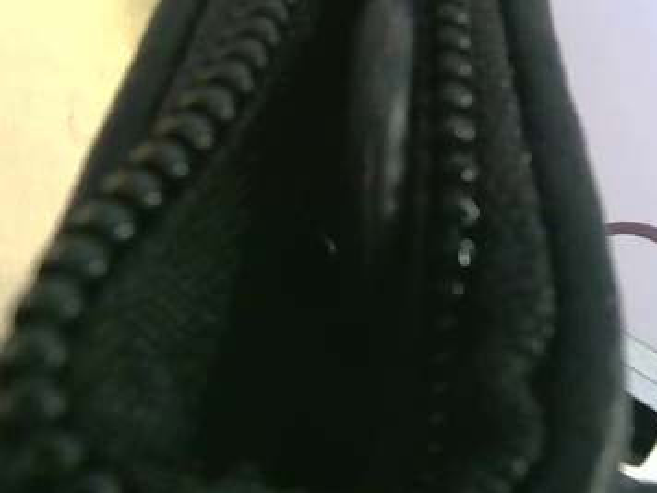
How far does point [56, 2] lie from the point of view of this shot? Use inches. 21.1 in
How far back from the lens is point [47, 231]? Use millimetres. 512 mm
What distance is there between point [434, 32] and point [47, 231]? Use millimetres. 486 mm
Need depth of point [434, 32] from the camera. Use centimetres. 6.8 cm
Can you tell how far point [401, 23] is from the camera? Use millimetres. 73 mm
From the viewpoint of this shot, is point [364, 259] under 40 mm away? no
